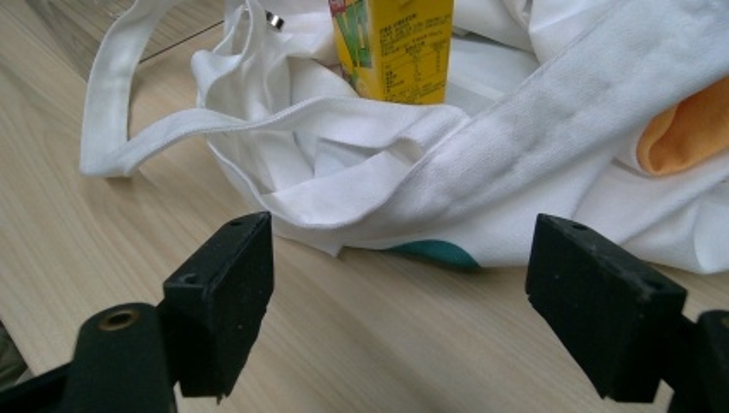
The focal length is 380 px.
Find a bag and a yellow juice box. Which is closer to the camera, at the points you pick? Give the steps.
Bag: pixel (428, 181), depth ≈ 14.6 cm
Yellow juice box: pixel (391, 31), depth ≈ 16.9 cm
Compare the depths: 14.6 < 16.9
Answer: bag
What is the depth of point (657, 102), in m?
0.145
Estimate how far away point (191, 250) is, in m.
0.188
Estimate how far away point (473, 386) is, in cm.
14.7
